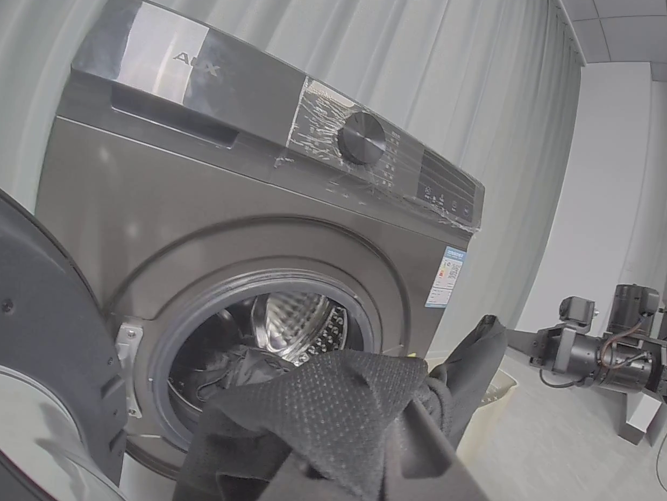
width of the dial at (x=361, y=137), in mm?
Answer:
59 millimeters
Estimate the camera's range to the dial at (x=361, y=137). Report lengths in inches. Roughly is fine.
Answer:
12 inches
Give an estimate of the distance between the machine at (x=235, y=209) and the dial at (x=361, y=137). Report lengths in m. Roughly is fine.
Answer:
0.16 meters
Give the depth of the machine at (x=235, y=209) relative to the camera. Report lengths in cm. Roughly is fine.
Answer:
26 centimeters
